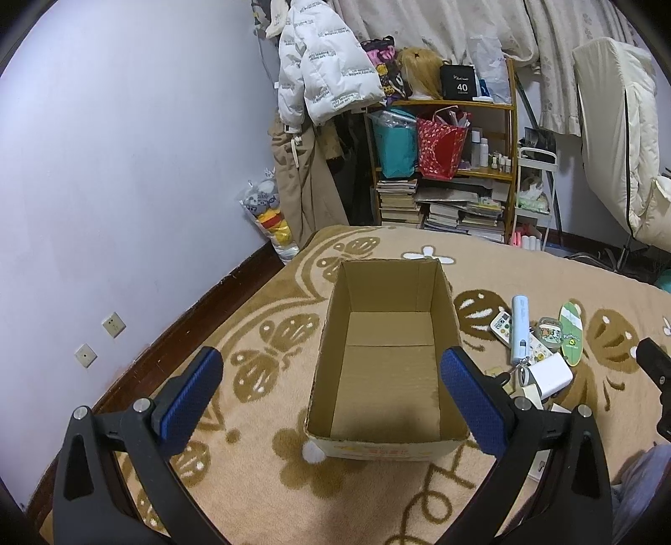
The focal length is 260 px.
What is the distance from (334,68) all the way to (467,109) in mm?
602

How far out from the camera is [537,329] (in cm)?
31.5

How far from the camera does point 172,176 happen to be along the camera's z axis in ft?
3.019

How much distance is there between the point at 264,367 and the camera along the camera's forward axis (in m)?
0.393

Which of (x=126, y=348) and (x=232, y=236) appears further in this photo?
(x=232, y=236)

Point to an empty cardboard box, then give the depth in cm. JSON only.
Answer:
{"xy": [388, 365], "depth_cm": 34.8}

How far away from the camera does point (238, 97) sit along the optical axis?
3.500 ft

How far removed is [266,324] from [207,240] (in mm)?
877

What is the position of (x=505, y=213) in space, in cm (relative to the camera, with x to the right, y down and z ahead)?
(84.1, -29.4, 102.7)

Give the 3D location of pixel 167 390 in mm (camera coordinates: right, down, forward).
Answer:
(-55, 39, 68)

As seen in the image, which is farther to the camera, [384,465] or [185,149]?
[185,149]

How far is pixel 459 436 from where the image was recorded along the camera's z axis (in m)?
0.184

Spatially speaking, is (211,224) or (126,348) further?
(211,224)

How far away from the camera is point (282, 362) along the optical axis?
0.395 meters

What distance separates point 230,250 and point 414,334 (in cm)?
114.6

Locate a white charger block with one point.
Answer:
(550,375)

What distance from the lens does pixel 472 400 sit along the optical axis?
0.074m

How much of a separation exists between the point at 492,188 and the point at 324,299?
1.044 m

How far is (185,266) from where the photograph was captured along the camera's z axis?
1.082m
